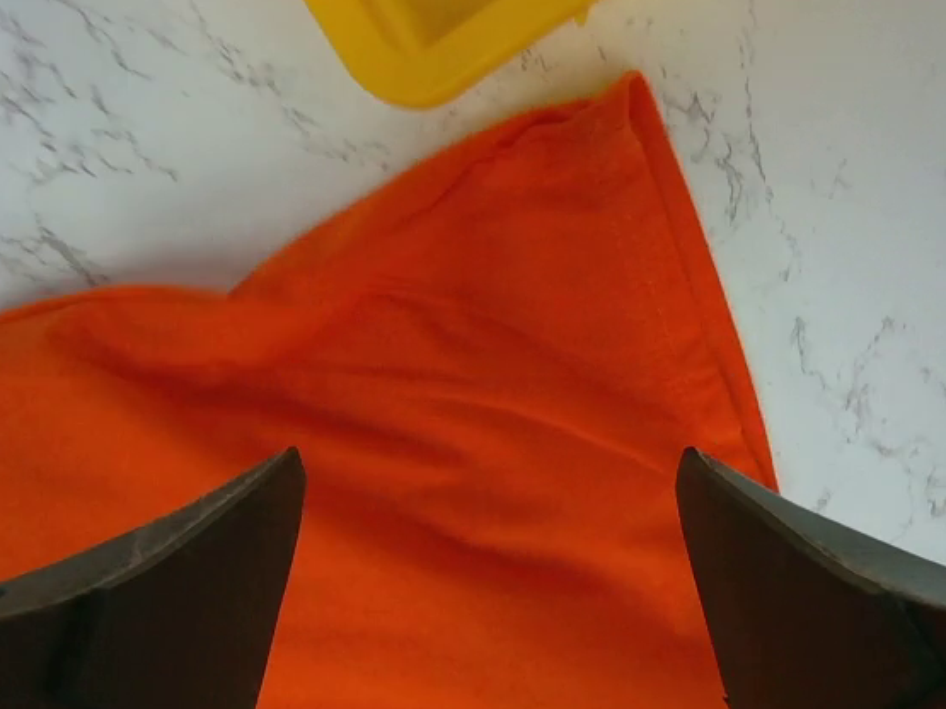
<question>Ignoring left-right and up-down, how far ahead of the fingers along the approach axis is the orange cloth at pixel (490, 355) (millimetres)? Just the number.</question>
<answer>85</answer>
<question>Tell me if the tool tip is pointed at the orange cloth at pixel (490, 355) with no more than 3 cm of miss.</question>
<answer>No.</answer>
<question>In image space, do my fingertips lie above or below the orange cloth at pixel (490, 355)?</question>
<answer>Below.</answer>
